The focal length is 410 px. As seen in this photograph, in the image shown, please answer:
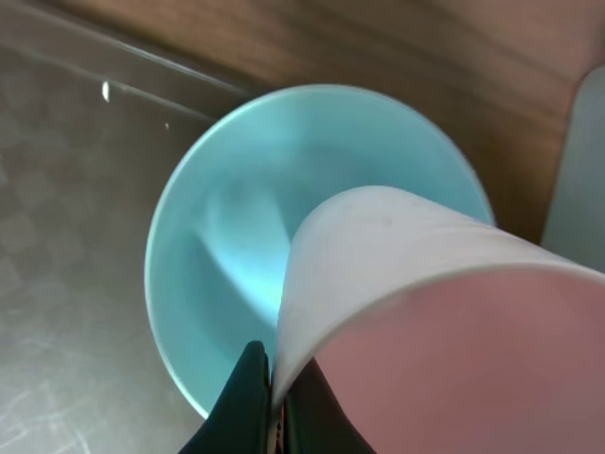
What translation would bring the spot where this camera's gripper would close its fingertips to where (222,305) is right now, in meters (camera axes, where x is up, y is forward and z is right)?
(0.003, 0.065, -0.023)

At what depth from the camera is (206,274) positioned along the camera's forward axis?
0.157 m

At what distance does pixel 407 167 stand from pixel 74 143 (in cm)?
12.8

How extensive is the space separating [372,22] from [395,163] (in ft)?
0.282

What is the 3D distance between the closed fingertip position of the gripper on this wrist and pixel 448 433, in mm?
48

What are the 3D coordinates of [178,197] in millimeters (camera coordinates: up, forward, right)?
(10, 131, -41)

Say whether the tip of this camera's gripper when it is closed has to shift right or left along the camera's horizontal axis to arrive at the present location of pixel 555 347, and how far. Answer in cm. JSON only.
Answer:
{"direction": "right", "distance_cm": 6.8}

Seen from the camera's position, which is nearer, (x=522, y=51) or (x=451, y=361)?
(x=451, y=361)

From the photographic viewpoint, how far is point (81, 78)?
15.5 centimetres

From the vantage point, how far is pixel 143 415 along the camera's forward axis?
6.23 inches

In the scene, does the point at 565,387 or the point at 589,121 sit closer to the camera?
the point at 565,387

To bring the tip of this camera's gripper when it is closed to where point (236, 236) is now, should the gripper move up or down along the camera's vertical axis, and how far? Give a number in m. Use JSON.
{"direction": "up", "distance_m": 0.031}

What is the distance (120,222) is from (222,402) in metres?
0.115

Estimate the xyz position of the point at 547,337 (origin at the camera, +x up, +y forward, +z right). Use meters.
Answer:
(-0.027, 0.103, 0.059)

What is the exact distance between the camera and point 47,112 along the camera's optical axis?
151mm

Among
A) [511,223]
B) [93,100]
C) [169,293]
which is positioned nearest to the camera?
[169,293]

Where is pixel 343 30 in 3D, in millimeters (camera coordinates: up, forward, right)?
(91, 191, 19)

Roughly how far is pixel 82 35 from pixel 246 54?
6.7 cm

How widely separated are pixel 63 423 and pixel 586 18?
1.043 feet

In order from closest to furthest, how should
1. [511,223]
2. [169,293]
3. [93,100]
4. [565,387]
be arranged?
[565,387] < [169,293] < [93,100] < [511,223]

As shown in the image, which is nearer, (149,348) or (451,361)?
(451,361)

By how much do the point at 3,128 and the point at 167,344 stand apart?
10.7cm

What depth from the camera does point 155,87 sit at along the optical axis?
0.163 m

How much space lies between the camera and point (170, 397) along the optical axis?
0.162m

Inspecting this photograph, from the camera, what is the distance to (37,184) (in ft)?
0.489

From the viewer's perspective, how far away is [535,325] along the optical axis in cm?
10.4

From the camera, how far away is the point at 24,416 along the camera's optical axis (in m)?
0.145
